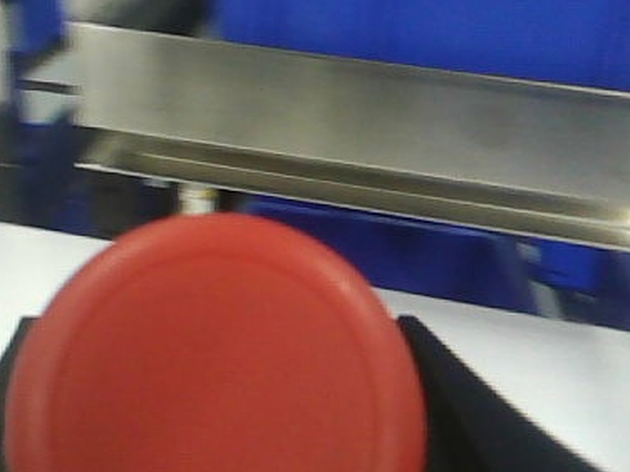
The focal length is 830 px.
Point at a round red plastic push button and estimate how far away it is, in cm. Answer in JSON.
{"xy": [216, 404], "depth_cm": 8.3}
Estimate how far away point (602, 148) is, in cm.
48.0
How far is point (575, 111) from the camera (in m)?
0.474
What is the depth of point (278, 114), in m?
0.511
